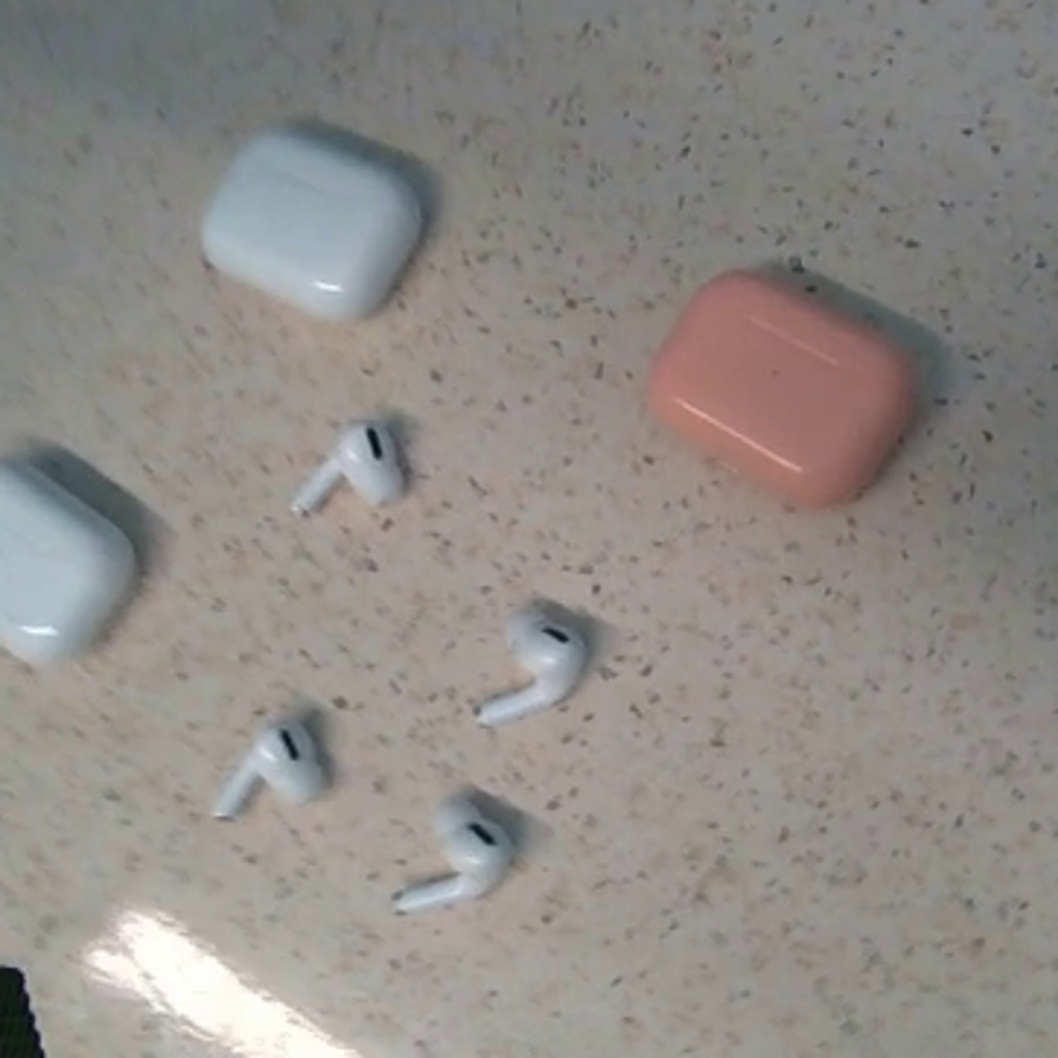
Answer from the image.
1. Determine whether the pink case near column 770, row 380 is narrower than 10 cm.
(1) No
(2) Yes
2
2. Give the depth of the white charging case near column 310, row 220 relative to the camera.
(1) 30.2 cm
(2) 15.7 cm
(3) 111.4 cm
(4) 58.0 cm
1
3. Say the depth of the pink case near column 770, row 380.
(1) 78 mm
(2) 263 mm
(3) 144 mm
2
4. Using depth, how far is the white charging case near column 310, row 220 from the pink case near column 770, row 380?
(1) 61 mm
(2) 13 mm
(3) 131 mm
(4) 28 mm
3
